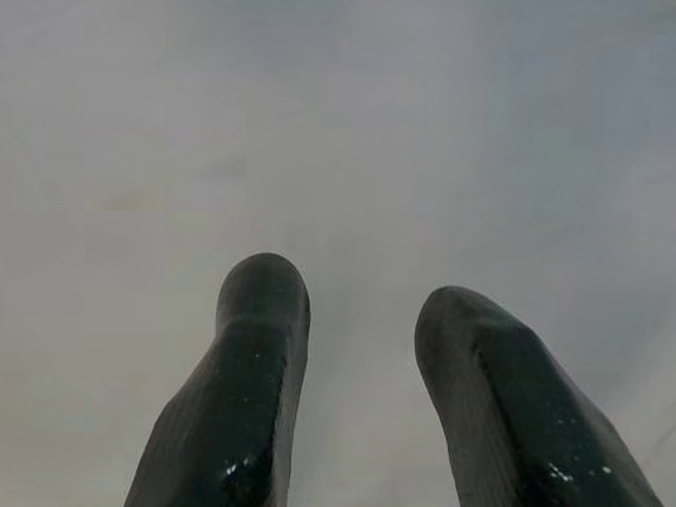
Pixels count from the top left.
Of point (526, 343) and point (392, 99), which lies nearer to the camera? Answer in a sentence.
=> It's point (526, 343).
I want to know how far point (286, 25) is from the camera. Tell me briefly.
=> 28.3cm from the camera.
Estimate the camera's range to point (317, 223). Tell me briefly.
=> About 37.1cm.
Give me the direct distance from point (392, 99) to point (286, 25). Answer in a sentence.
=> The distance is about 7.4cm.
